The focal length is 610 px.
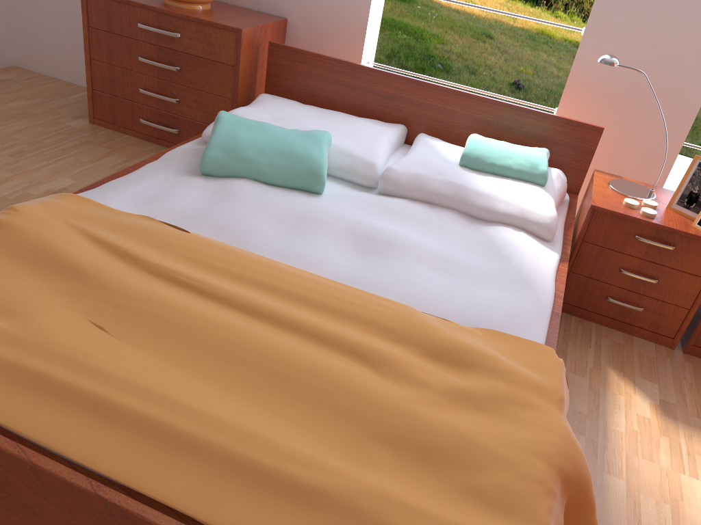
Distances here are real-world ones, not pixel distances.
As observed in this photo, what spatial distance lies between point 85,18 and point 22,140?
613mm

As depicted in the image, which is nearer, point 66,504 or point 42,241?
point 66,504

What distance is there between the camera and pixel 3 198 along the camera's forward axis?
2.25 meters

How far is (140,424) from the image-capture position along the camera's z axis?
3.46 feet

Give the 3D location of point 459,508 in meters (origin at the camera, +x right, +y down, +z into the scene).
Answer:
(0.18, 0.41, 1.01)

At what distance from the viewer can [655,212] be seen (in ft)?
6.48

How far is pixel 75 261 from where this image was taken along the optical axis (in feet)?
4.60

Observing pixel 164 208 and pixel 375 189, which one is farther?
pixel 375 189

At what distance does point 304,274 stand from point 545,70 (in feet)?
11.9

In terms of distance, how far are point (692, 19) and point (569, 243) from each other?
1017 mm

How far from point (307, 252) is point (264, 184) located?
1.40ft

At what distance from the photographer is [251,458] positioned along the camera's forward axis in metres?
1.02

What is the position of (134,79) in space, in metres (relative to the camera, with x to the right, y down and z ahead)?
(-0.99, -0.84, 2.78)

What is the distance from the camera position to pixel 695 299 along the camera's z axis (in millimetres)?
2009

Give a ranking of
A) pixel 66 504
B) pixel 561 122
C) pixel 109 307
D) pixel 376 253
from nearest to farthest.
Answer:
pixel 66 504, pixel 109 307, pixel 376 253, pixel 561 122

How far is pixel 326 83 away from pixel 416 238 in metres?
1.10

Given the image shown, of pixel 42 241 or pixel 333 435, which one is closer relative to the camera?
pixel 333 435

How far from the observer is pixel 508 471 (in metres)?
1.08

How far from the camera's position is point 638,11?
7.56 feet

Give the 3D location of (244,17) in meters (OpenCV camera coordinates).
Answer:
(-0.47, -1.08, 2.68)

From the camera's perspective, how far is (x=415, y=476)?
1.06 metres

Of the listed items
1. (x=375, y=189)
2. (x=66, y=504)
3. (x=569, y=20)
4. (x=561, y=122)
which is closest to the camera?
(x=66, y=504)

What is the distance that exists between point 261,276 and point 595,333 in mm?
1264
